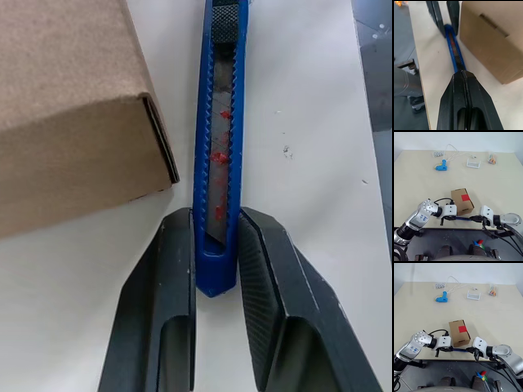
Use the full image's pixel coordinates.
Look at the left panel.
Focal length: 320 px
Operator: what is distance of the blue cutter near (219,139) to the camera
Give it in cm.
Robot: Maybe 10.6 centimetres.
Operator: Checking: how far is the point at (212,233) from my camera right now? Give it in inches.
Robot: About 3.7 inches from the camera.
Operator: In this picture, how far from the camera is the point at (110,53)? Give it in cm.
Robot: I'd say 5.9 centimetres.
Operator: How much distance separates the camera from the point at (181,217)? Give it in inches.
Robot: 3.3 inches.
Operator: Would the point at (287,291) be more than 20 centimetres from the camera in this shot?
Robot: No
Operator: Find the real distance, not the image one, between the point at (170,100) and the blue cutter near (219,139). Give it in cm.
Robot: About 2.5 centimetres.
